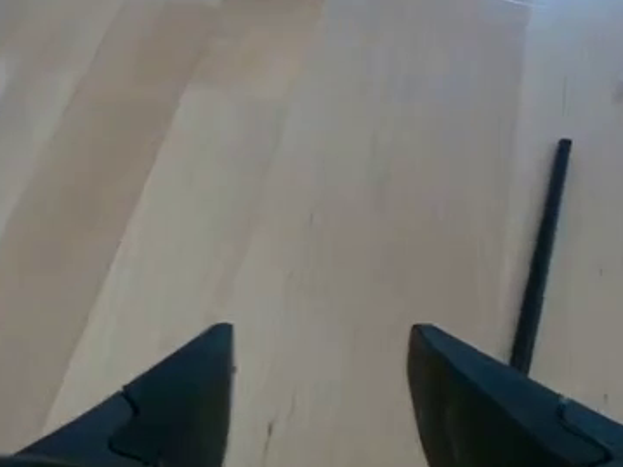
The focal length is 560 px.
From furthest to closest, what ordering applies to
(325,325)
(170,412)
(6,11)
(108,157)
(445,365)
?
(6,11) → (108,157) → (325,325) → (445,365) → (170,412)

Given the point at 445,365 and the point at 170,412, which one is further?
the point at 445,365

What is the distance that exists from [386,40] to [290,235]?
10.9 centimetres

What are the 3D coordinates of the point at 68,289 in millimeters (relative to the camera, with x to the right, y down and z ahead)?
(-91, 21, 202)

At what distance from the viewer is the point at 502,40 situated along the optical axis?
266mm

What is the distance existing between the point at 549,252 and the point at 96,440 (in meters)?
0.193

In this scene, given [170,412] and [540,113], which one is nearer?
[170,412]

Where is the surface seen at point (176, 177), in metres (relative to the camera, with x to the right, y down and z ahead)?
(-0.056, -0.023, 0.226)

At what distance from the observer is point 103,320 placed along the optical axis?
19.7 centimetres

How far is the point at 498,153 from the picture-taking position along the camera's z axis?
0.237m

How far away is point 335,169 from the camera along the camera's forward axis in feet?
0.756

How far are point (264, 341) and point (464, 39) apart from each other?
16.8 cm

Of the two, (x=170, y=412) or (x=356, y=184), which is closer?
(x=170, y=412)

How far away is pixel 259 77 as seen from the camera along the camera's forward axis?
0.252 m

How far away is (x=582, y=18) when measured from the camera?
27.5 centimetres

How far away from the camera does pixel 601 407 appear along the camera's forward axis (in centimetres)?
19.2

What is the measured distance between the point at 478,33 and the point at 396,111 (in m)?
0.061

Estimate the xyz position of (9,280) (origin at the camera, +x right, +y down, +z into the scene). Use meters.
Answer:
(-0.115, 0.018, 0.203)

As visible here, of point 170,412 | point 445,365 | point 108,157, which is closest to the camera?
point 170,412

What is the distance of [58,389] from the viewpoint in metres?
0.185

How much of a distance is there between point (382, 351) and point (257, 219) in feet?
0.225

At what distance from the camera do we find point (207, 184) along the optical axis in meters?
0.225

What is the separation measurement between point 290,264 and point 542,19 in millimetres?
171
